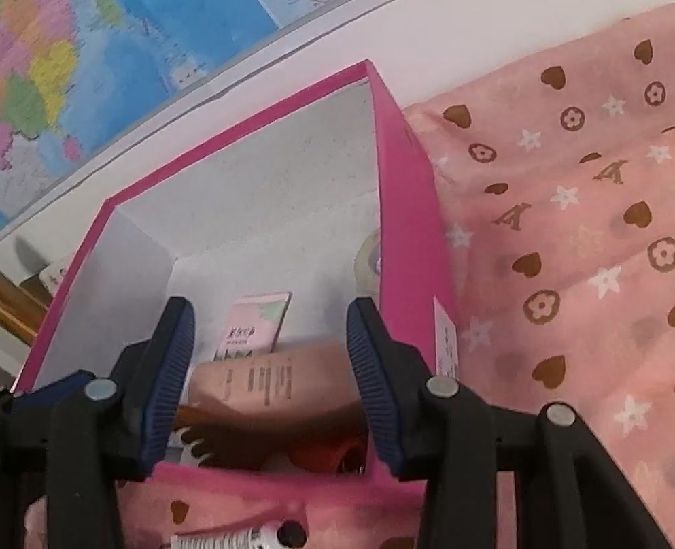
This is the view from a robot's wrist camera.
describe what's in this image A black two-fingered gripper with blue pads reaches over an open pink-rimmed box holding a few toiletry-like items, set on a pink patterned cloth with a map on the wall behind.
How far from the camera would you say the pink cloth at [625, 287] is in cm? 18.9
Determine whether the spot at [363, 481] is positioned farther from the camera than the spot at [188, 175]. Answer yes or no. No.
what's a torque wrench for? It tightens a bolt or nut to a set torque.
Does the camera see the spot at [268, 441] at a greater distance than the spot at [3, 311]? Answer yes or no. No.
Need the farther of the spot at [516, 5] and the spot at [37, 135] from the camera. spot at [37, 135]
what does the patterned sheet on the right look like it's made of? Soft woven fabric
